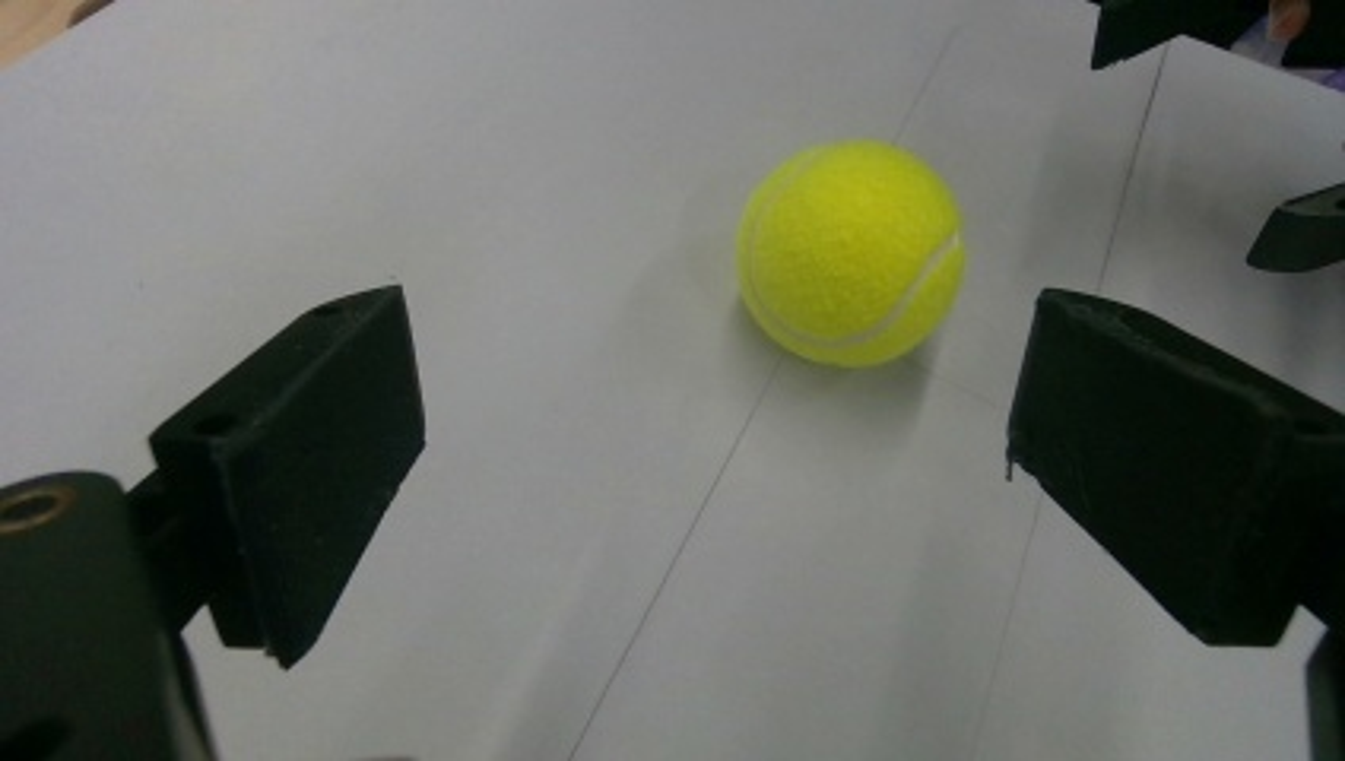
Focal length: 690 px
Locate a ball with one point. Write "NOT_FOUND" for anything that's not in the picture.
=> (854, 252)
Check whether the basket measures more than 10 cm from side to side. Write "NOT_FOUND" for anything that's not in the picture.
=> NOT_FOUND
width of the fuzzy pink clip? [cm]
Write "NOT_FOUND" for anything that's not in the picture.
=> NOT_FOUND
